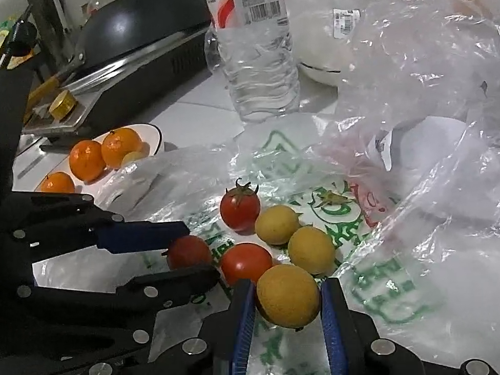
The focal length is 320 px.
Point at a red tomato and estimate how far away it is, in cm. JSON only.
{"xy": [188, 252], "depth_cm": 17.6}
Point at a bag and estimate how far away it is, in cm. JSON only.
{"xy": [388, 278], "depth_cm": 15.8}
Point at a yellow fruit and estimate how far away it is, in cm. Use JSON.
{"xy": [288, 295], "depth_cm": 11.2}
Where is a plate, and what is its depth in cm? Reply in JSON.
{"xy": [154, 132], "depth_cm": 29.6}
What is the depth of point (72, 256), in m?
0.219
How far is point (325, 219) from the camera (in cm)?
20.3
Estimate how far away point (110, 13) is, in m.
0.406
